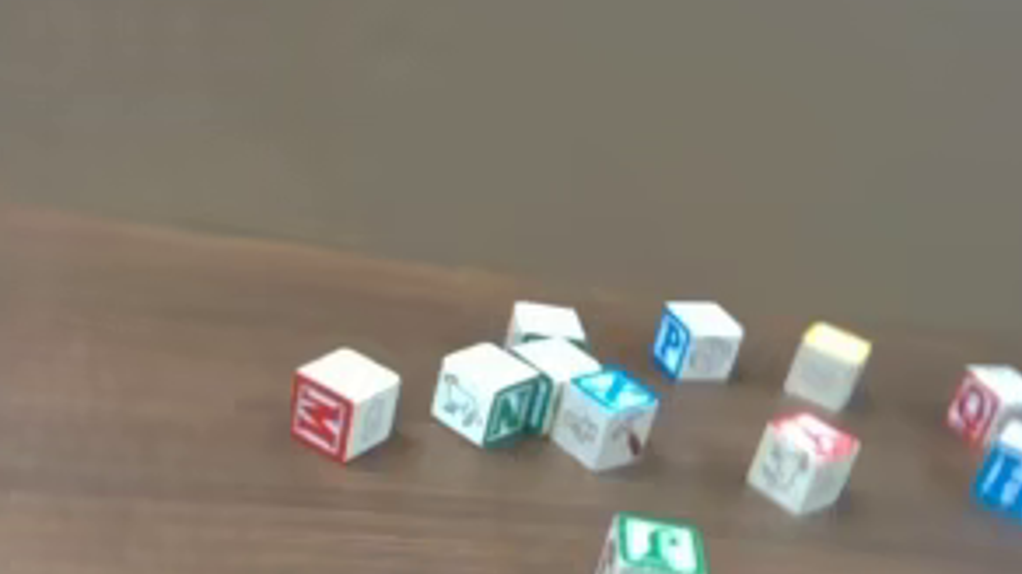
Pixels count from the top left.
- Planning a pinch grasp on the green-faced cube @ [495, 390]: how wide is it? Round it. Answer in a sentence.
- It measures about 0.04 m.
- Report the depth value at the green-faced cube @ [495, 390]. Round it. Tell me briefly.
- About 0.46 m from the camera.
